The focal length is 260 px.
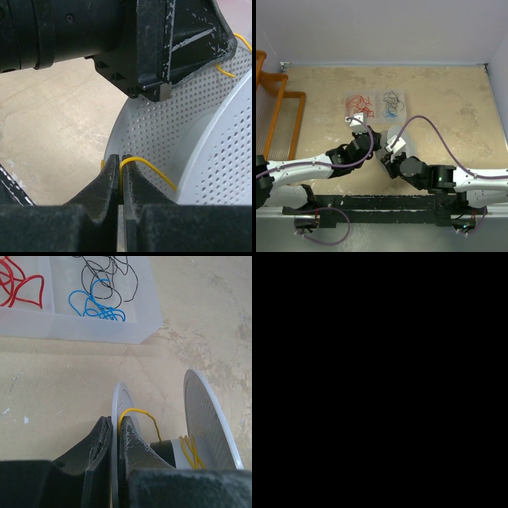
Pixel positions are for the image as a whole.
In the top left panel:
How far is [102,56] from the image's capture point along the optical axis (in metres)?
0.14

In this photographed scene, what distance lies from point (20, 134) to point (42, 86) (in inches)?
2.76

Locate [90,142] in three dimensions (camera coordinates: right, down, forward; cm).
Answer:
(-4.4, 2.1, 31.7)

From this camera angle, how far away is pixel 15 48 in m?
0.10

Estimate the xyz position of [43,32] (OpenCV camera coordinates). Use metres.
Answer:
(-0.031, -0.035, 0.099)

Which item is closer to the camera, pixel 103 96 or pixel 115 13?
pixel 115 13

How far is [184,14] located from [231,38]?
5.1cm

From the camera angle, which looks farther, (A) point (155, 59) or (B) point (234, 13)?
(B) point (234, 13)

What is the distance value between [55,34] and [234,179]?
0.11 metres

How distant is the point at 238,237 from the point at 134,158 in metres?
0.11

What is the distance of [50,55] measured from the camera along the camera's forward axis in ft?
0.36

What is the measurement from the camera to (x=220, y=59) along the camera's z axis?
178mm

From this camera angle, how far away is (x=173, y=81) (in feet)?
0.49

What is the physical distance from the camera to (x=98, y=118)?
1.071 feet

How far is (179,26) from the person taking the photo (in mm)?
145

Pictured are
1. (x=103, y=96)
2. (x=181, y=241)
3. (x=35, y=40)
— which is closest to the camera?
(x=181, y=241)

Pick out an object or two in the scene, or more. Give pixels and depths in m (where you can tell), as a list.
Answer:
- table [44,123]: 0.331 m
- yellow cable [146,163]

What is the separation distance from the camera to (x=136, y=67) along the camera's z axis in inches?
4.64
